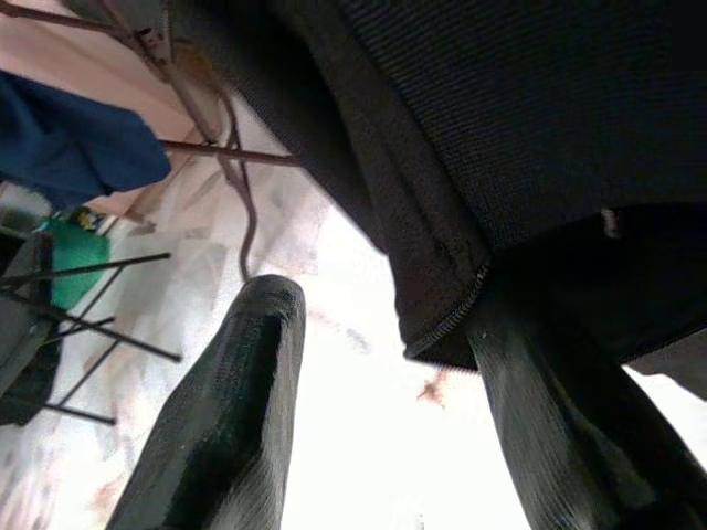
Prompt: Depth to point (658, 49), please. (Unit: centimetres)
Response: 6.0cm

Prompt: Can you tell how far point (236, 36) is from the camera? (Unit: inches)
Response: 3.1in

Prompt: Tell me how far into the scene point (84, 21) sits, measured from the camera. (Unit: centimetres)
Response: 72.3cm

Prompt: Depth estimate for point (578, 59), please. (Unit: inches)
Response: 2.4in

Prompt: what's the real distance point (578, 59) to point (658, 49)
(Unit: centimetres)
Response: 1.0cm

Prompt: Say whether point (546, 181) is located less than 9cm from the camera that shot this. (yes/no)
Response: Yes

